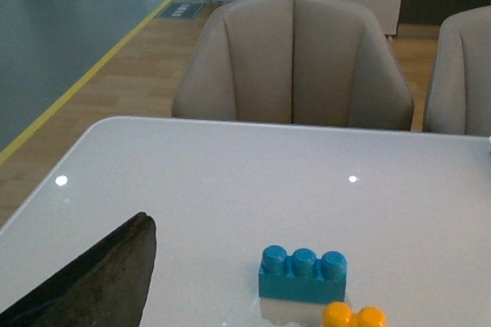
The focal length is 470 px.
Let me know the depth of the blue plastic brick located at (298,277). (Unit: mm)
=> About 496 millimetres.
